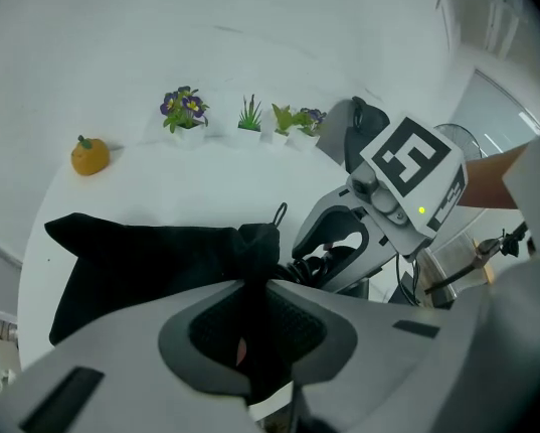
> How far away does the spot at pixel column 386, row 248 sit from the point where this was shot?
12.6 cm
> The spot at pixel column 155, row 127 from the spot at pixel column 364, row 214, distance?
50.1 cm
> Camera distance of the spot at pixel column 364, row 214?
15.1 cm
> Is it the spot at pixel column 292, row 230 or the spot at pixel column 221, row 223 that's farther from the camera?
The spot at pixel column 292, row 230
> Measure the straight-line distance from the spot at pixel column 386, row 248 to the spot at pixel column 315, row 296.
9.7 cm
